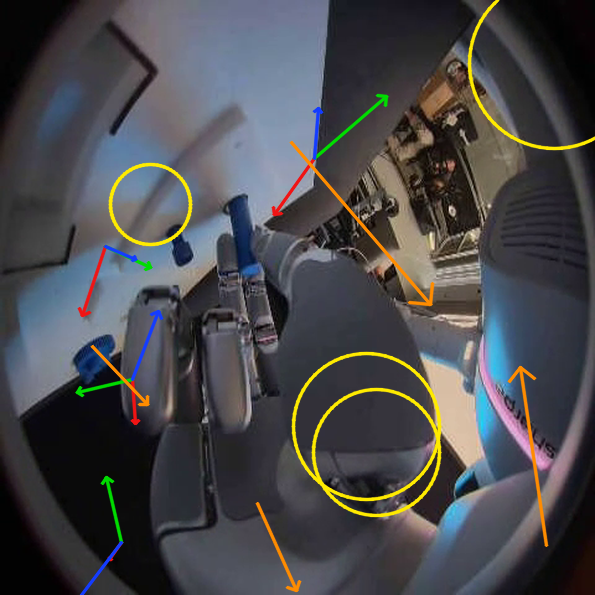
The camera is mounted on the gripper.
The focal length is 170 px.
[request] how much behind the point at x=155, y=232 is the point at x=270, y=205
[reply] ~100 mm
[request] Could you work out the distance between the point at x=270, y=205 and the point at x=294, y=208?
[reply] ~79 mm
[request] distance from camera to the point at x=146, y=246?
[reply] ~85 mm
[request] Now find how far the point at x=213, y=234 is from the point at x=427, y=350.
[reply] ~512 mm
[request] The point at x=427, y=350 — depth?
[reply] ~356 mm
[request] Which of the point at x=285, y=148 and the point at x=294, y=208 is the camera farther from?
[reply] the point at x=294, y=208
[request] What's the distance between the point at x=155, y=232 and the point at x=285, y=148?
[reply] ~103 mm
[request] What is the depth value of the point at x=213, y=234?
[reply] ~146 mm
